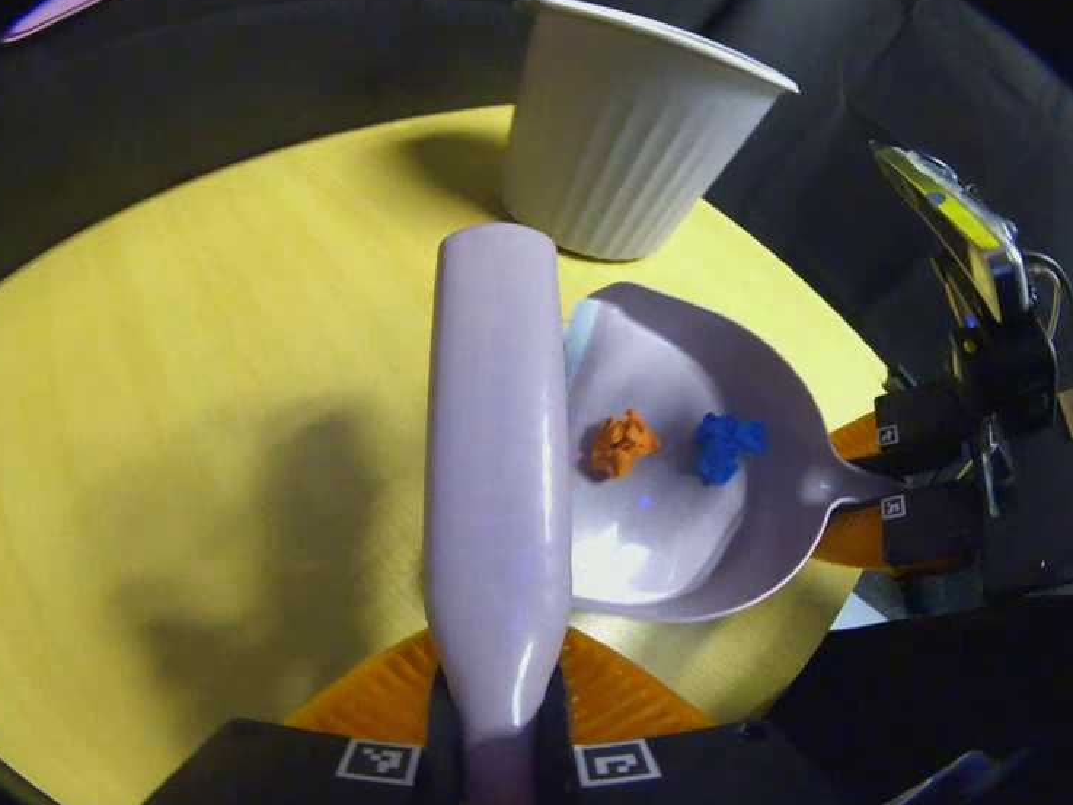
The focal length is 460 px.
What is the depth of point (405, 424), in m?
0.242
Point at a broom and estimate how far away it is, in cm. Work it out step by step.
Pixel: (498, 469)
Edge pixels: (423, 577), (568, 579)
Size in the image = √((568 − 423)² + (579 − 577)²) = 145 px
True size ≈ 3.5 cm
Depth = focal length × true size / size in the image = 460 × 3.5 / 145 = 11.1 cm
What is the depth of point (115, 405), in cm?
20.7
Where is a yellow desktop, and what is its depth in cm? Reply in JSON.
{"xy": [144, 393], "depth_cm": 21.5}
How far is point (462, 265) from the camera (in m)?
0.133
